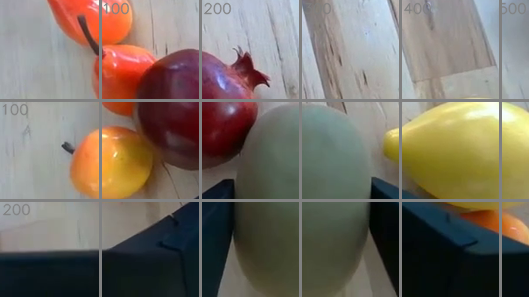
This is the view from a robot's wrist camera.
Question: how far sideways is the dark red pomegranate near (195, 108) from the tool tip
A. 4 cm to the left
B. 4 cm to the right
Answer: A

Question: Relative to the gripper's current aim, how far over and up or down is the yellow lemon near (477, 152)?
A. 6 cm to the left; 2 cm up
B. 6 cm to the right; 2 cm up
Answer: B

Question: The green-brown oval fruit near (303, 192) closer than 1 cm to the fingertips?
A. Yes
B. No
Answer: B

